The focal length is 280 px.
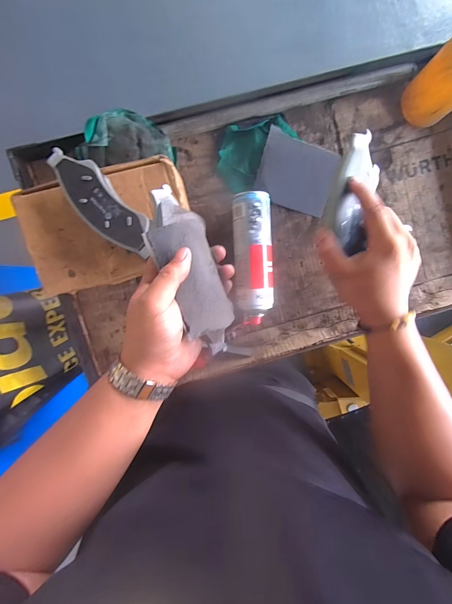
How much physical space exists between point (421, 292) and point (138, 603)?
0.594m

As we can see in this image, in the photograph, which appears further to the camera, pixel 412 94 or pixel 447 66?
pixel 412 94

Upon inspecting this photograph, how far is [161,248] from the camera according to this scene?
269 mm

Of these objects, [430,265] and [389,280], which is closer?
[389,280]

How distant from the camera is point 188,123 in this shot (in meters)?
0.476

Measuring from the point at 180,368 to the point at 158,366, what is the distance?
2.6 centimetres

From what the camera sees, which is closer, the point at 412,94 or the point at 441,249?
the point at 412,94

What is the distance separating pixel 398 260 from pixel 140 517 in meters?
0.318

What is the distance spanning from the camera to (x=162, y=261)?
0.894 ft

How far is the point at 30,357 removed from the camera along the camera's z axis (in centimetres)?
54.4

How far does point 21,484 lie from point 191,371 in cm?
27.8

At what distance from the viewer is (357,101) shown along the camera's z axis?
490 mm

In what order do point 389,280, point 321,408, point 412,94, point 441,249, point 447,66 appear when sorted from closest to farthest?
point 389,280 < point 447,66 < point 412,94 < point 441,249 < point 321,408

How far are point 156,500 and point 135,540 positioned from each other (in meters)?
0.032

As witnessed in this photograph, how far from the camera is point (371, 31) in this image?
120.4cm

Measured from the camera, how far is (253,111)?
47.9 centimetres

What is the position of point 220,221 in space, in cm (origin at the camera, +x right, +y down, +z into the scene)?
(-0.7, -14.9, 52.3)

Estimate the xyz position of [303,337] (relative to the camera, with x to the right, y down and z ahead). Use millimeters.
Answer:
(149, 66, 516)

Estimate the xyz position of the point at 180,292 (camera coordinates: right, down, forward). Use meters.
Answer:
(-0.042, -0.010, 0.275)

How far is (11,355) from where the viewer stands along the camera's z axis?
20.26 inches

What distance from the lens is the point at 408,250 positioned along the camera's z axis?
273 millimetres

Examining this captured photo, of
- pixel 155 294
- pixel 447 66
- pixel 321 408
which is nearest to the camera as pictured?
pixel 155 294

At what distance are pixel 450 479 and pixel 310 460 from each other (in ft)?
0.474
